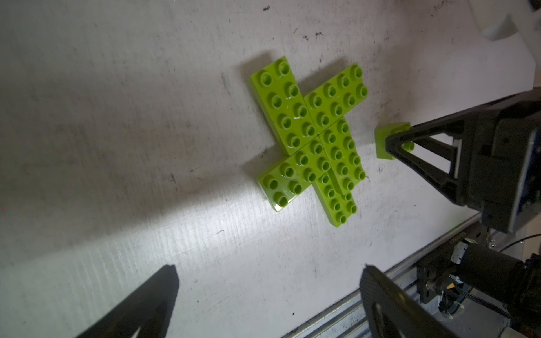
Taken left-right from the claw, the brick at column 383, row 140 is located 4.8 in to the right.
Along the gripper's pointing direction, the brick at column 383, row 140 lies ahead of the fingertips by 5.1 in.
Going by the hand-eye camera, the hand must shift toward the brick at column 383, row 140 up.
